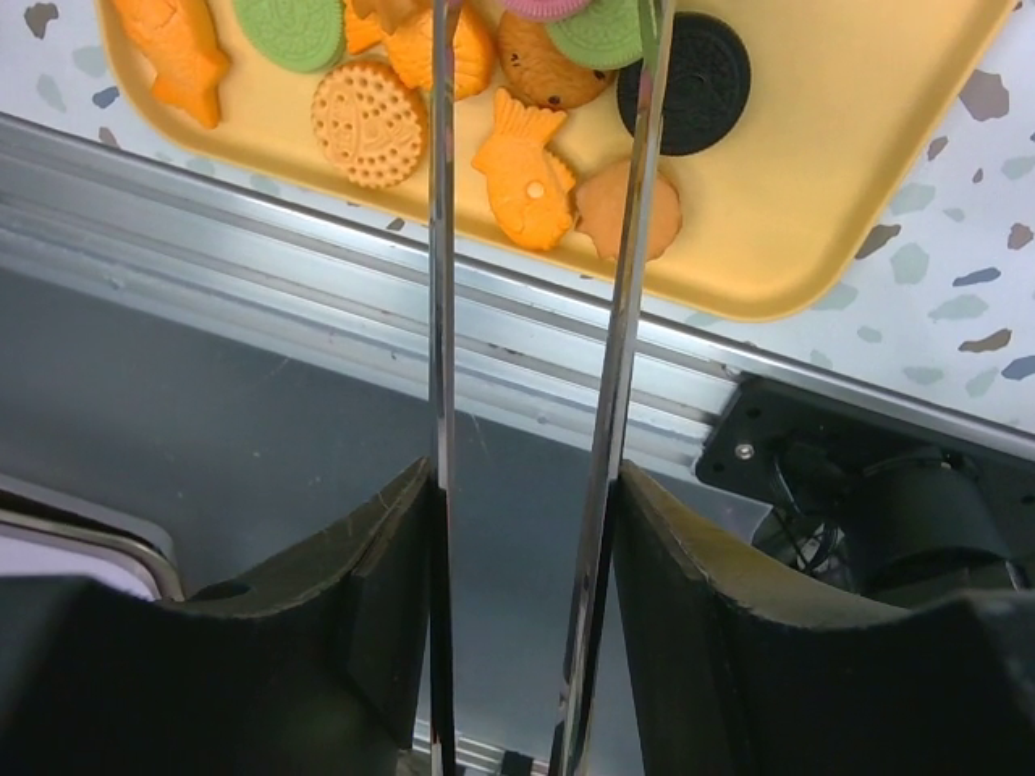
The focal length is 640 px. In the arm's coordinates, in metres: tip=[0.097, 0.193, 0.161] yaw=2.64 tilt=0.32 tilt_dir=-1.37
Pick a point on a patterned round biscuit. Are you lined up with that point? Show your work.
Patterned round biscuit: at (296, 33)
Where the gripper would land: (597, 244)
Offset right in the picture ≈ -0.117 m
Offset up in the picture ≈ 0.073 m
Picture right, in the arm's axes = (cos(yaw), sin(yaw)) = (cos(2.64), sin(2.64)) = (-0.877, 0.481)
Picture up, in the arm's axes = (-sin(yaw), cos(yaw)) = (-0.481, -0.877)
Move = offset right · picture right + offset up · picture up = -0.117 · (-0.877, 0.481) + 0.073 · (-0.481, -0.877) = (0.067, -0.120) m
Target = tip + move = (0.097, 0.193) + (0.067, -0.120) = (0.164, 0.073) m
Distance to move = √(0.067² + (-0.120)²) = 0.137 m
Lined up (within 0.02 m)? 0.137 ≥ 0.02, so no
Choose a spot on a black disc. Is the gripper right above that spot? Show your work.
Black disc: at (709, 65)
Where the gripper would land: (597, 244)
Offset right in the picture ≈ 0.034 m
Offset up in the picture ≈ 0.067 m
Picture right, in the arm's axes = (cos(yaw), sin(yaw)) = (cos(2.64), sin(2.64)) = (-0.877, 0.481)
Picture up, in the arm's axes = (-sin(yaw), cos(yaw)) = (-0.481, -0.877)
Move = offset right · picture right + offset up · picture up = 0.034 · (-0.877, 0.481) + 0.067 · (-0.481, -0.877) = (-0.062, -0.042) m
Target = tip + move = (0.097, 0.193) + (-0.062, -0.042) = (0.035, 0.151) m
Distance to move = √((-0.062)² + (-0.042)²) = 0.075 m
Lined up (within 0.02 m)? 0.075 ≥ 0.02, so no
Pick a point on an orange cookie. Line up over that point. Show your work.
Orange cookie: at (367, 120)
Where the gripper would land: (597, 244)
Offset right in the picture ≈ -0.093 m
Offset up in the picture ≈ 0.043 m
Picture right, in the arm's axes = (cos(yaw), sin(yaw)) = (cos(2.64), sin(2.64)) = (-0.877, 0.481)
Picture up, in the arm's axes = (-sin(yaw), cos(yaw)) = (-0.481, -0.877)
Move = offset right · picture right + offset up · picture up = -0.093 · (-0.877, 0.481) + 0.043 · (-0.481, -0.877) = (0.061, -0.082) m
Target = tip + move = (0.097, 0.193) + (0.061, -0.082) = (0.158, 0.111) m
Distance to move = √(0.061² + (-0.082)²) = 0.102 m
Lined up before moving (within 0.02 m)? 0.102 ≥ 0.02, so no
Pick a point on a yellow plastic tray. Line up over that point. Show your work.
Yellow plastic tray: at (857, 76)
Where the gripper would land: (597, 244)
Offset right in the picture ≈ 0.085 m
Offset up in the picture ≈ 0.063 m
Picture right, in the arm's axes = (cos(yaw), sin(yaw)) = (cos(2.64), sin(2.64)) = (-0.877, 0.481)
Picture up, in the arm's axes = (-sin(yaw), cos(yaw)) = (-0.481, -0.877)
Move = offset right · picture right + offset up · picture up = 0.085 · (-0.877, 0.481) + 0.063 · (-0.481, -0.877) = (-0.105, -0.014) m
Target = tip + move = (0.097, 0.193) + (-0.105, -0.014) = (-0.008, 0.179) m
Distance to move = √((-0.105)² + (-0.014)²) = 0.106 m
Lined up before moving (within 0.02 m)? 0.106 ≥ 0.02, so no
